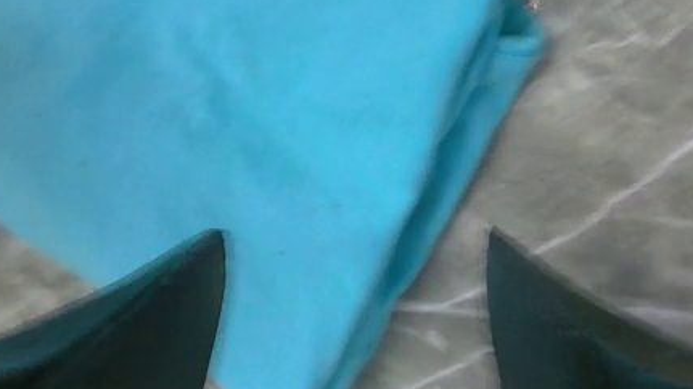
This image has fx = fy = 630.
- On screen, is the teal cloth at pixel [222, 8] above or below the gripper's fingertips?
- Above.
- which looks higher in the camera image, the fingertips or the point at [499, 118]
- The point at [499, 118].
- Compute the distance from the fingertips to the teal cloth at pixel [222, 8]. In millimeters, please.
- 121 mm.
